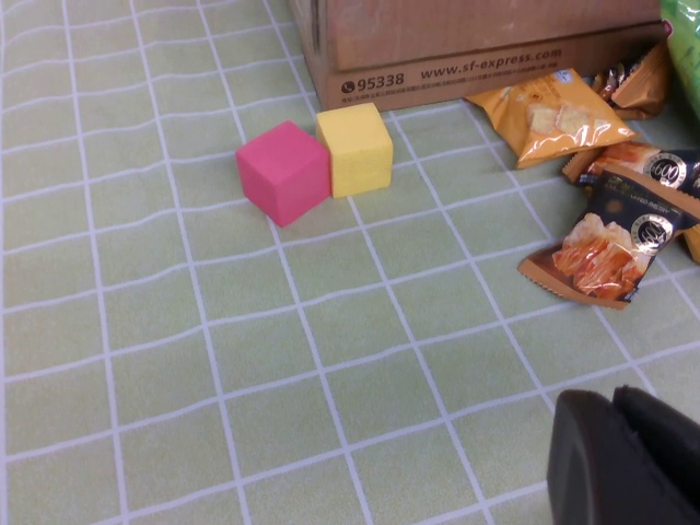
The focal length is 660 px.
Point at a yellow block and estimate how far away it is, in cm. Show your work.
Pixel: (353, 131)
Opposite edges: (347, 107), (365, 191)
Size in the image = sqrt((365 - 347)**2 + (191 - 107)**2) = 86 px
True size ~ 5.0 cm
Depth = focal length * true size / size in the image = 660 * 5.0 / 86 = 38.4 cm
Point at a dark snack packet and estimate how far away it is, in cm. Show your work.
Pixel: (632, 216)
Opposite edges: (562, 297), (660, 184)
Size in the image = sqrt((660 - 562)**2 + (297 - 184)**2) = 150 px
True size ~ 8.4 cm
Depth = focal length * true size / size in the image = 660 * 8.4 / 150 = 37.0 cm
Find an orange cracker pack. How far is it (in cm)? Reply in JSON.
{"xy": [550, 117], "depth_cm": 40.0}
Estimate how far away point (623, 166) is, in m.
0.38
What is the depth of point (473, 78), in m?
0.43
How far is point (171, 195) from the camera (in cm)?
39.7
